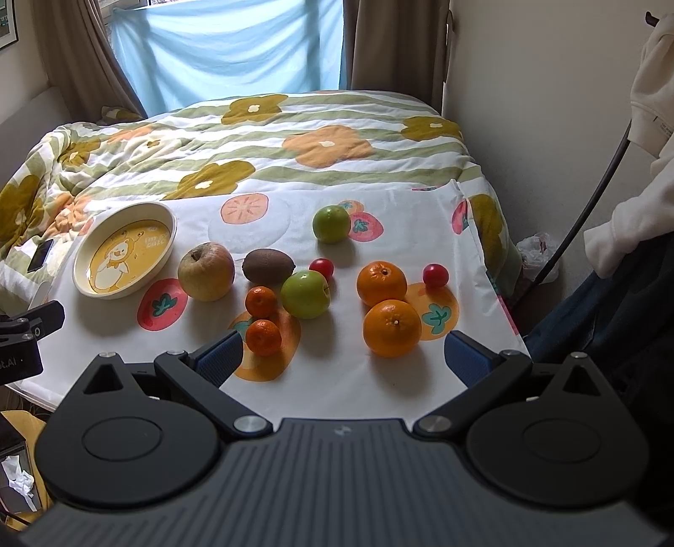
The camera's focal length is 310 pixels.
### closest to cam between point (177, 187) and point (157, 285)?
point (157, 285)

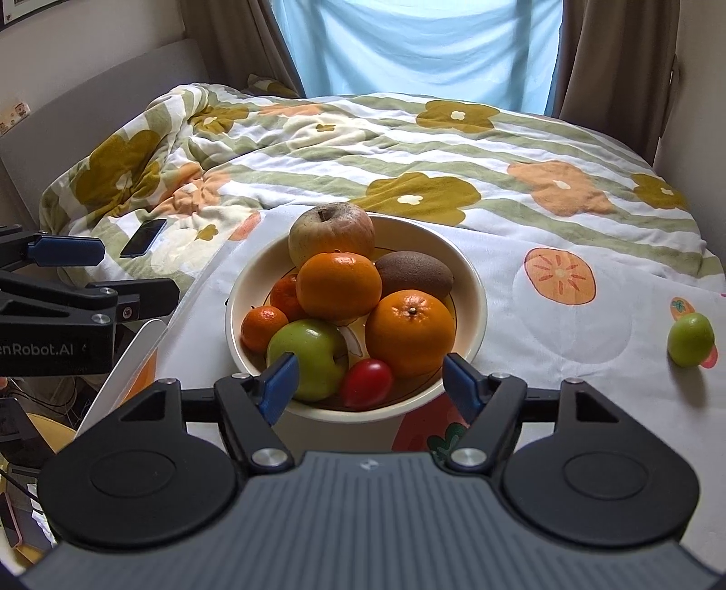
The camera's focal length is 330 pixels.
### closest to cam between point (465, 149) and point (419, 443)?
point (419, 443)

